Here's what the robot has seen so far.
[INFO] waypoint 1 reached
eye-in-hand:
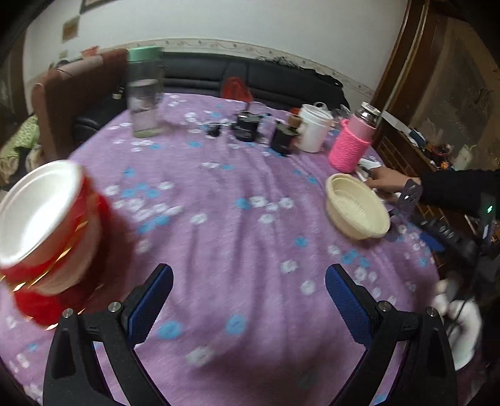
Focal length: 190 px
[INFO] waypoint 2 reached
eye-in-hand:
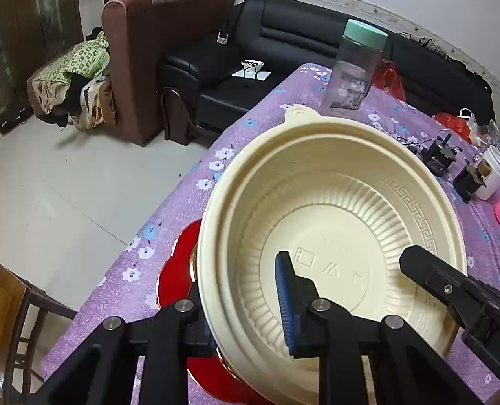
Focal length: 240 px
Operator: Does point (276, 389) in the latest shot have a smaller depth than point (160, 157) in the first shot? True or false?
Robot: True.
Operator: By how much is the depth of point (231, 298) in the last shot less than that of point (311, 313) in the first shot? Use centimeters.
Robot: 12.7 centimeters.
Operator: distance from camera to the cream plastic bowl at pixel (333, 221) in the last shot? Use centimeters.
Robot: 14.6 centimeters.
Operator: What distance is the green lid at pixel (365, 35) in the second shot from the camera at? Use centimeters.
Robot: 25.0 centimeters.
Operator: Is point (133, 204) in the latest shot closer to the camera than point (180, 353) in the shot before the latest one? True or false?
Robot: False.
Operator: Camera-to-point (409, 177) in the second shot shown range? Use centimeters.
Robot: 12.4 centimeters.
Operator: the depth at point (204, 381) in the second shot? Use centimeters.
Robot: 14.5 centimeters.
